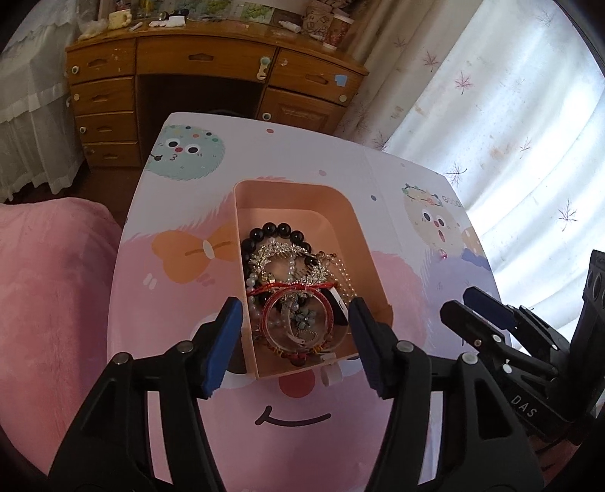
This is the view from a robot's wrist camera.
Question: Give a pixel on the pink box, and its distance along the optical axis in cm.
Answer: (362, 242), 23cm

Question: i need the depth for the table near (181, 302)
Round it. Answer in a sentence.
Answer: The distance from the camera to the table near (181, 302) is 18cm.

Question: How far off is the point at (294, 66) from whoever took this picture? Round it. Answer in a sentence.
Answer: Relative to the camera, the point at (294, 66) sits at a depth of 65cm.

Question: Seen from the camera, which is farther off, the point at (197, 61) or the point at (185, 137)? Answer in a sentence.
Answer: Checking the point at (197, 61) against the point at (185, 137), the farther from the camera turns out to be the point at (197, 61).

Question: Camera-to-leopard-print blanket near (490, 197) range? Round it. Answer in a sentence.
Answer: This image doesn't seem to have a leopard-print blanket in it.

